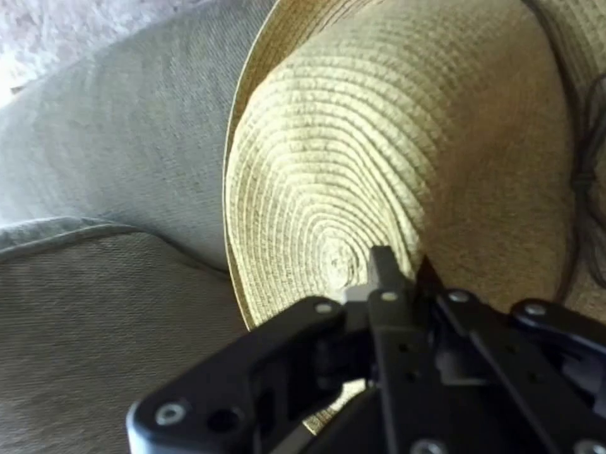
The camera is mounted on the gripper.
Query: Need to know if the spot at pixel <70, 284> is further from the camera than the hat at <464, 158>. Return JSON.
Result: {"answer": true}
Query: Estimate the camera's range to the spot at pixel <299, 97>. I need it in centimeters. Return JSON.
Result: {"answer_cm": 18.0}
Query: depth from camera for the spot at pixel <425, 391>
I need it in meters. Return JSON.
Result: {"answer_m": 0.084}
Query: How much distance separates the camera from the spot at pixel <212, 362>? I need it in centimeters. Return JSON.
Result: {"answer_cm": 9.9}
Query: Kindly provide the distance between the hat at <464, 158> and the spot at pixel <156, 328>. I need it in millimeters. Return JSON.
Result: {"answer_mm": 327}
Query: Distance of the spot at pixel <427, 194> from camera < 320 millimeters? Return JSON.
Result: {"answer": true}
